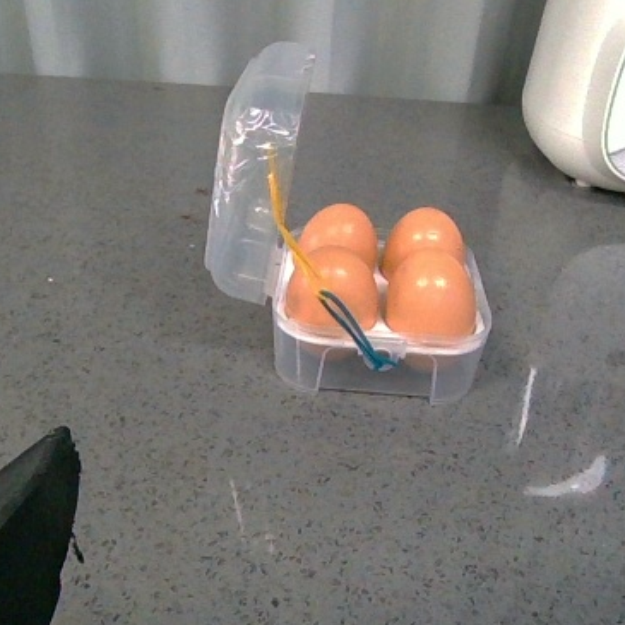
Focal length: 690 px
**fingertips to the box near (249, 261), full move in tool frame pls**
Left 2.8 cm; down 6.0 cm; forward 18.9 cm.

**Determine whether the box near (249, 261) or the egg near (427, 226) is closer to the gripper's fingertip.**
The box.

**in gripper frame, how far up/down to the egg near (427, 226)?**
Down 6.4 cm.

